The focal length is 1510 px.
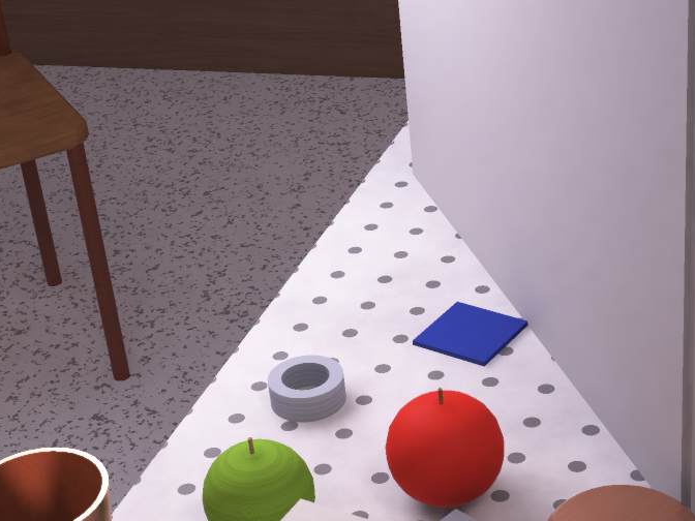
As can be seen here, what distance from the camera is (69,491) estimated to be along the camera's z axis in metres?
0.81

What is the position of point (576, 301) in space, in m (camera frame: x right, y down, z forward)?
(0.144, 0.026, 0.946)

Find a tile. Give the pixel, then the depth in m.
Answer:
(470, 333), 1.048 m

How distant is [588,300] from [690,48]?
243mm

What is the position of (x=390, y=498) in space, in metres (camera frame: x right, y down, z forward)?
(0.026, 0.143, 0.904)

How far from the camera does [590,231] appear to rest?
89.6 centimetres

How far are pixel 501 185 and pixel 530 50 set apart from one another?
5.54 inches

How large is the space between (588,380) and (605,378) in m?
0.03

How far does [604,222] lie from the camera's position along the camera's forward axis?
34.24 inches

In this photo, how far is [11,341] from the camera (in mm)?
2663

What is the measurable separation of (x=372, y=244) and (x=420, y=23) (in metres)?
0.17

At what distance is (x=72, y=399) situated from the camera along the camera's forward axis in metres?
2.48

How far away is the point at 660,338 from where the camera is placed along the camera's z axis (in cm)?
82.6

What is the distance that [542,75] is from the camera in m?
0.92

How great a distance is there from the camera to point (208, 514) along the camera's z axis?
0.86 meters
